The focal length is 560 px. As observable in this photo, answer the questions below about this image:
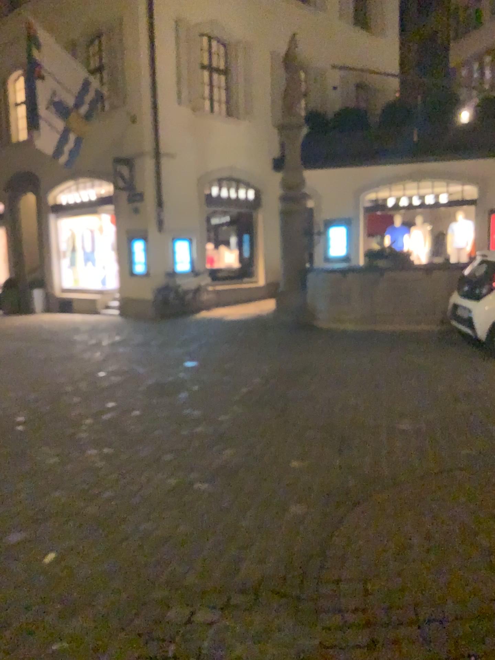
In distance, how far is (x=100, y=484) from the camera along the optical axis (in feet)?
12.0

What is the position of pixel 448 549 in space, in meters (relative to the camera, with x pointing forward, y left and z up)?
(2.78, -1.01, -1.13)

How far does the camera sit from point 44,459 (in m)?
4.15

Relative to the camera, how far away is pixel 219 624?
7.60ft

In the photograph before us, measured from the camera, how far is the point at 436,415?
492 cm

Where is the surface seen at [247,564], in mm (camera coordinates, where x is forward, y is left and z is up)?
(2729, -5, -1184)

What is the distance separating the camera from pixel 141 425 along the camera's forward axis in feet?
15.8

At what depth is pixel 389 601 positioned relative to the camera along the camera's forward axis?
2.43 meters

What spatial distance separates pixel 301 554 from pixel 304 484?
0.82 meters

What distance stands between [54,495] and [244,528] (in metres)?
1.30

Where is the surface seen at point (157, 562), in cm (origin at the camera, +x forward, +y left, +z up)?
(276, 44, -119)

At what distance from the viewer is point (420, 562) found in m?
2.69

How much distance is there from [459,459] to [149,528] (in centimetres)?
221

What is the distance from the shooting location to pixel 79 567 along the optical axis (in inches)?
108

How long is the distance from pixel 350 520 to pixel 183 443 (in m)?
1.67

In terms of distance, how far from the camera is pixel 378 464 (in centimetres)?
391
